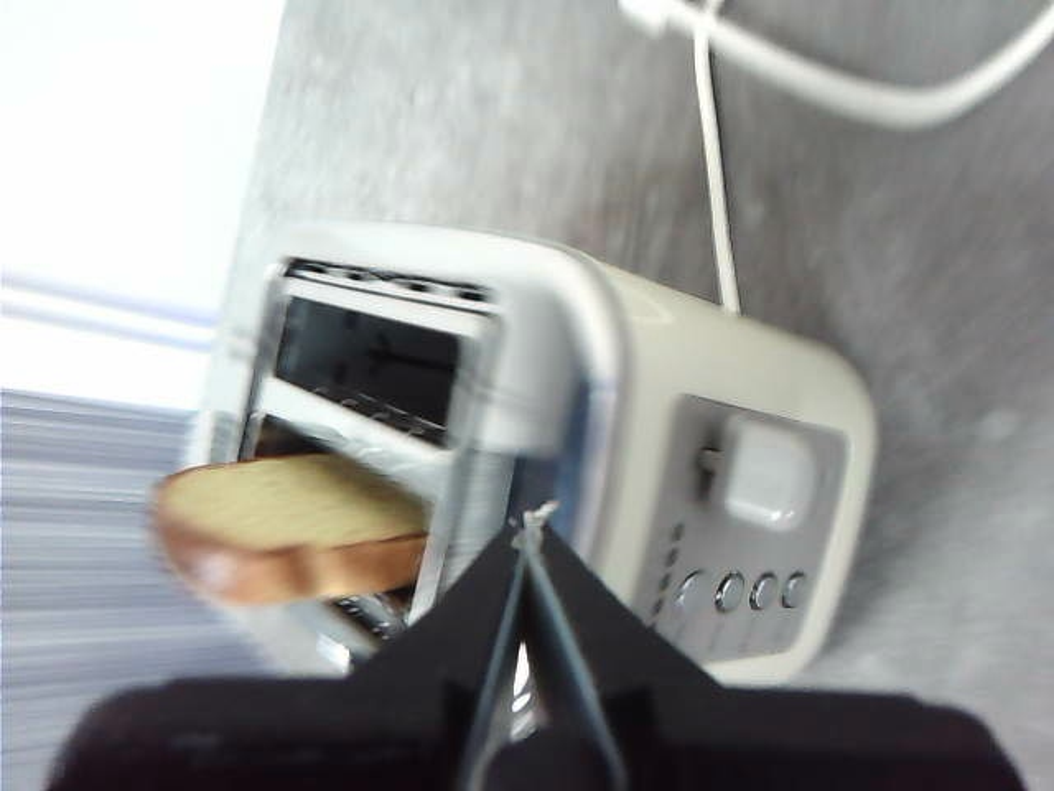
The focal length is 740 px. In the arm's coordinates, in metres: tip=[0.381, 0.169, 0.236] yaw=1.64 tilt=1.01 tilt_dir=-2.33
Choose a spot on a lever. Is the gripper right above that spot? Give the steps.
Lever: pixel (769, 470)
Spot straight below the gripper: (973, 588)
Gap right in the image ≈ -0.001 m
Gap up in the image ≈ 0.025 m
Image right, in the arm's axes = (cos(yaw), sin(yaw)) = (cos(1.64), sin(1.64)) = (-0.069, 0.998)
Image up, in the arm's axes = (-sin(yaw), cos(yaw)) = (-0.998, -0.069)
Move = gap right × image right + gap up × image up = -0.001 × (-0.069, 0.998) + 0.025 × (-0.998, -0.069) = (-0.025, -0.003) m
Goal = tip + move = (0.381, 0.169) + (-0.025, -0.003) = (0.356, 0.166) m
Distance to move = √((-0.025)² + (-0.003)²) = 0.025 m
Lined up (within 0.02 m)? 0.025 ≥ 0.02, so no
